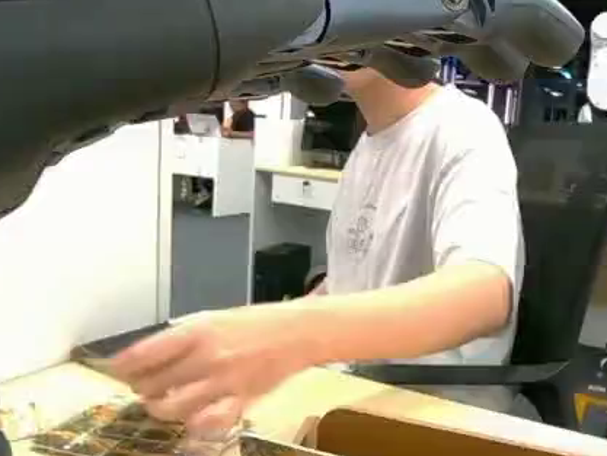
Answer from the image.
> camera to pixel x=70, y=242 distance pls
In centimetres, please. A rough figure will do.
Maybe 60 centimetres.
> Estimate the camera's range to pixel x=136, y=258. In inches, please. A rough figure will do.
It's 26 inches away.
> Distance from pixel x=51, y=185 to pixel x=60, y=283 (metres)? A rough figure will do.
The distance is about 0.09 metres.
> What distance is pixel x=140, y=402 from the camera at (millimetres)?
Roughly 510 millimetres.
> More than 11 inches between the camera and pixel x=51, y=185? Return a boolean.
true
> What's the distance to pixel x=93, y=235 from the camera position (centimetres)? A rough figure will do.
About 62 centimetres.
